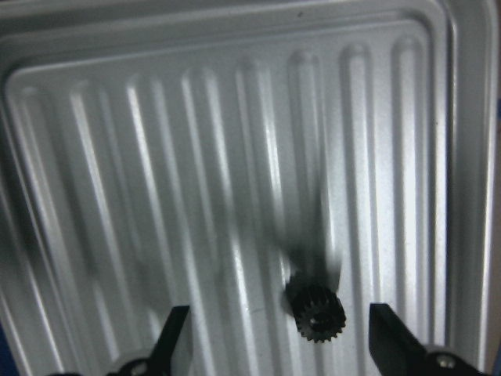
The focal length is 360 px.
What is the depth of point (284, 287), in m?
0.160
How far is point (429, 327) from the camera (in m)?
0.173
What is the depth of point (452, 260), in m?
0.165
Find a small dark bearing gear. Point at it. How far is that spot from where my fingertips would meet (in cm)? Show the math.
Where the fingertips would meet: at (278, 319), depth ≈ 16.0 cm
Small dark bearing gear: at (317, 309), depth ≈ 15.0 cm
Ahead = object depth − fingertip depth = 15.0 − 16.0 = -1.0 cm
Right of the fingertips ≈ 1.5 cm
Down from the fingertips ≈ -0.8 cm
Straight-line distance = √(ahead² + right² + down²) = √((-1.0)² + 1.5² + (-0.8)²) = 2.0 cm
